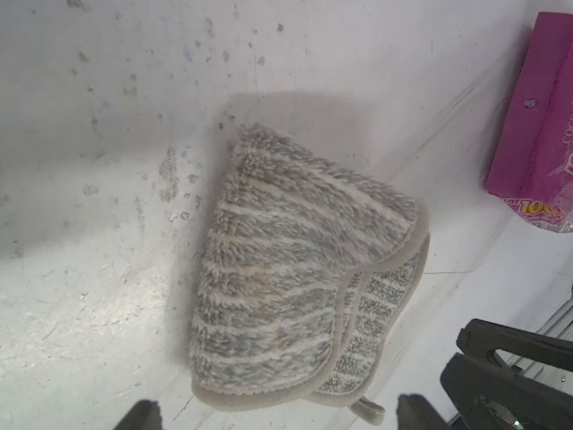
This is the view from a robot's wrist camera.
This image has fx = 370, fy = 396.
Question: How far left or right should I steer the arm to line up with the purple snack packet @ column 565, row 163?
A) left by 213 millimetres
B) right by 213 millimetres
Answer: B

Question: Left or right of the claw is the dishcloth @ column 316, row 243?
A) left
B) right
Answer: B

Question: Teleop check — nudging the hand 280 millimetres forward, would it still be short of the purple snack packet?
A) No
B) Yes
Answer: A

